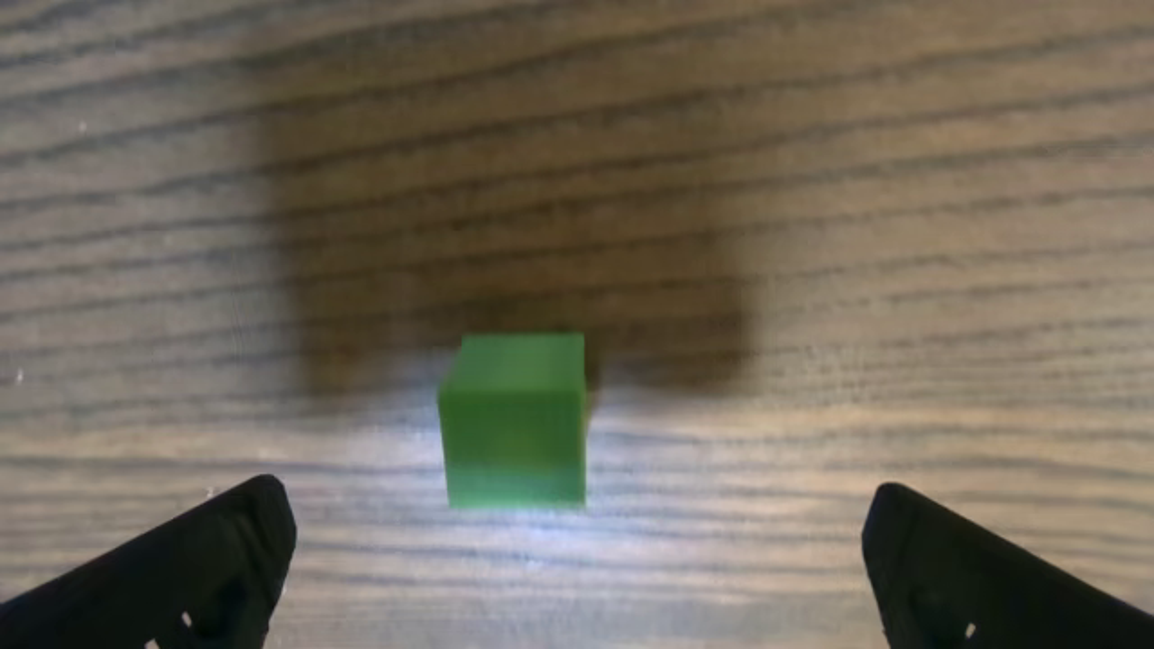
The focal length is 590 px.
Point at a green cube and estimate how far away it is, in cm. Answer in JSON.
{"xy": [518, 419], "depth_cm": 10.7}
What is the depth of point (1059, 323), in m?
0.132
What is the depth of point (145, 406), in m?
0.141
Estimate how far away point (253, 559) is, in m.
0.087
